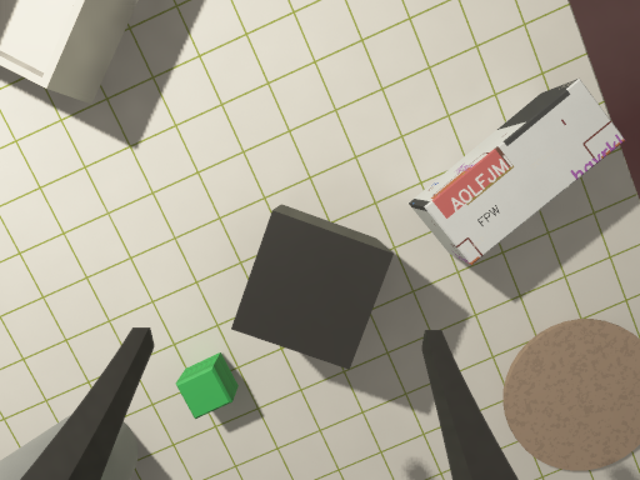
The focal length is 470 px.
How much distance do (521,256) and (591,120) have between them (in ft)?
0.283

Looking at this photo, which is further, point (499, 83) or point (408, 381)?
point (408, 381)

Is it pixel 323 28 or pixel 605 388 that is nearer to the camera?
pixel 323 28

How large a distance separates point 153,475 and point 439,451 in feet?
0.595

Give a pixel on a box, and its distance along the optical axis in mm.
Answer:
[516, 170], 232 mm

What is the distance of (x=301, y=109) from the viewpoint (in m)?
0.267

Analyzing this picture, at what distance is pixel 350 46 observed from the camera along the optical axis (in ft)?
0.865

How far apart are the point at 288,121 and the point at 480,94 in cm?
11.2

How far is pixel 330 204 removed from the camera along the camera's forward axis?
27.4 cm

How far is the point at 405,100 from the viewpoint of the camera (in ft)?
0.878

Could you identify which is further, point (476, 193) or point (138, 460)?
point (138, 460)

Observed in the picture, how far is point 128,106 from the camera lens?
26.6cm

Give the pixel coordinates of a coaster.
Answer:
[576, 394]

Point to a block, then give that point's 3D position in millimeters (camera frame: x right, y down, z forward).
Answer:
(313, 286), at (-3, 22, 219)

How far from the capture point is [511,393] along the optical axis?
0.939 ft

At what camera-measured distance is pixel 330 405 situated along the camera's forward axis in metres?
0.290

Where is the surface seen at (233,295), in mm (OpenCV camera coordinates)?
(-52, 33, 280)

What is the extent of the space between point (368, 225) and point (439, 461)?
15.8cm

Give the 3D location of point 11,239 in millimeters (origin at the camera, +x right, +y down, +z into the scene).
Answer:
(-181, 0, 274)

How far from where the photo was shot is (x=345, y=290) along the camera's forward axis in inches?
8.64
